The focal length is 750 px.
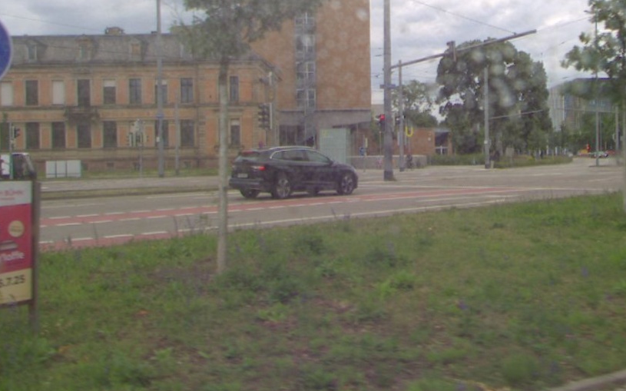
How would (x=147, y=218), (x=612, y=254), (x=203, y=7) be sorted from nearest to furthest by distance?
(x=203, y=7)
(x=612, y=254)
(x=147, y=218)

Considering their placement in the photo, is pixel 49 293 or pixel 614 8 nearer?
pixel 49 293

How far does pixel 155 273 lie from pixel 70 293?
1.38m

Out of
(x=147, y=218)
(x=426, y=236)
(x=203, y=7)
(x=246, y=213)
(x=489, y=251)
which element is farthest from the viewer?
(x=246, y=213)

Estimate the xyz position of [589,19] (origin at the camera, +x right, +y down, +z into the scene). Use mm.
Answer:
(5695, -3467, 14994)

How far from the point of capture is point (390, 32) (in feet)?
118

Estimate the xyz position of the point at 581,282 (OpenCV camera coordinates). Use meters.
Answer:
(2.79, 0.86, 7.66)

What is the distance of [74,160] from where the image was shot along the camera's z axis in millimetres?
68490

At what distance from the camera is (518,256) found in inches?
381

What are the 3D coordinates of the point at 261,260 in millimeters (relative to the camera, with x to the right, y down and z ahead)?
(-563, 701, 8587)

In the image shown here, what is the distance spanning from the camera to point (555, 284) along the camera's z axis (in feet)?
24.6

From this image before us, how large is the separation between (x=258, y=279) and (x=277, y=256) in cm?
202

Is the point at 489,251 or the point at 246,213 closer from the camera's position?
the point at 489,251

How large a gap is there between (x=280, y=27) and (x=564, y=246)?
5.15m

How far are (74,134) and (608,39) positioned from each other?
232 feet

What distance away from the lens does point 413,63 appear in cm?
3504

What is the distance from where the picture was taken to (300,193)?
85.3ft

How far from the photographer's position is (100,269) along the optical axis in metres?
8.88

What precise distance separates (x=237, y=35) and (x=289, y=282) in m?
3.00

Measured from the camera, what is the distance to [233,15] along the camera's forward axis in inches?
340

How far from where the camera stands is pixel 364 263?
8.81m

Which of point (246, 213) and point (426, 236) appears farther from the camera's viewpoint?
point (246, 213)

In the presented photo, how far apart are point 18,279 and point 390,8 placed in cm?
3235
